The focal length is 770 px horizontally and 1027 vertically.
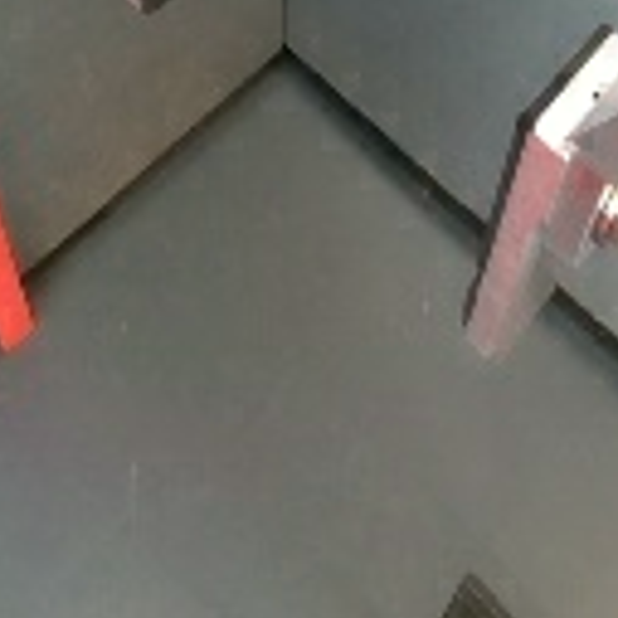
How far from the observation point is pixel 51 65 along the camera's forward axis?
338mm

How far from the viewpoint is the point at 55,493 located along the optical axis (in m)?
0.301

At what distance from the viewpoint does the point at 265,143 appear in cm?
39.0

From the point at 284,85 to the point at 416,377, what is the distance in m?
0.149

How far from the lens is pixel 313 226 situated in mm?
368

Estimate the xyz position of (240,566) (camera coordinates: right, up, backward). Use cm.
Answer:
(-2.6, -7.4, -29.2)

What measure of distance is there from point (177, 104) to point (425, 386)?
160 millimetres

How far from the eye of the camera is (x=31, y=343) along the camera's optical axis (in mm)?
331

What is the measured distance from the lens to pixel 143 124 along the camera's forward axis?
36.6 centimetres

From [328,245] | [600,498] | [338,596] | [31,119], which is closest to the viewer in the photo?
[338,596]

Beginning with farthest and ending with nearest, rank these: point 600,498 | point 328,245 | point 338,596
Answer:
1. point 328,245
2. point 600,498
3. point 338,596

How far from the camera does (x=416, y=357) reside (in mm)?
338

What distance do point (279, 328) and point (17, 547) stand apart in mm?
128

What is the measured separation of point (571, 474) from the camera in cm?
31.6

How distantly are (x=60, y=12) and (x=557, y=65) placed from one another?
225mm

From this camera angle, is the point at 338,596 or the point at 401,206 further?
the point at 401,206

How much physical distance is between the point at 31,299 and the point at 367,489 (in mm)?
163

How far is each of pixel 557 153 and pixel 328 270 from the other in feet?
0.813

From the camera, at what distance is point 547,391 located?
0.334m

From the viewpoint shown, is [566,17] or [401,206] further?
[401,206]

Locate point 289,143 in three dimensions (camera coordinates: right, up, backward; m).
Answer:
(-0.010, 0.064, -0.391)

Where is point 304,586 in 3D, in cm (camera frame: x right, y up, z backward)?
(-0.2, -7.8, -29.0)
